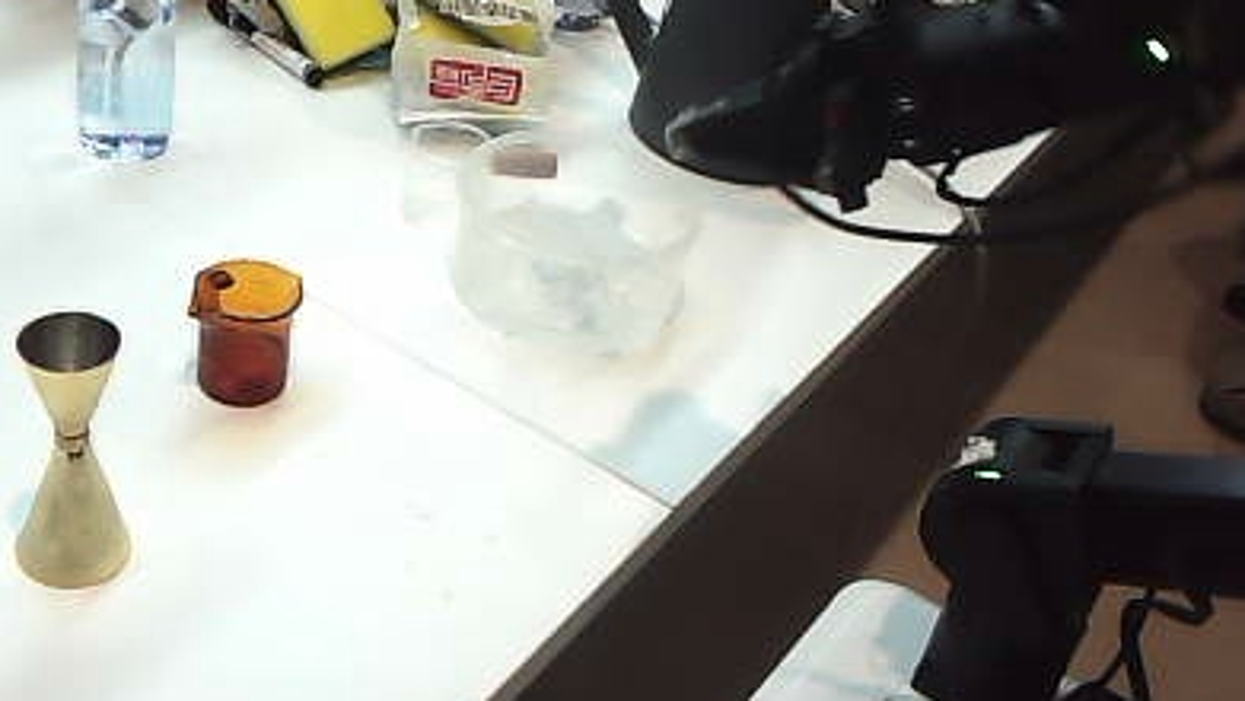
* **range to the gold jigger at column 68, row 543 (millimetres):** 664
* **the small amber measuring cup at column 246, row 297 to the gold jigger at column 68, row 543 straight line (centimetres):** 16.3
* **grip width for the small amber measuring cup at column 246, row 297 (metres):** 0.045
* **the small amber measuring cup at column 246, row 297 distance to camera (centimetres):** 76.4
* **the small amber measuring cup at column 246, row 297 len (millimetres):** 80
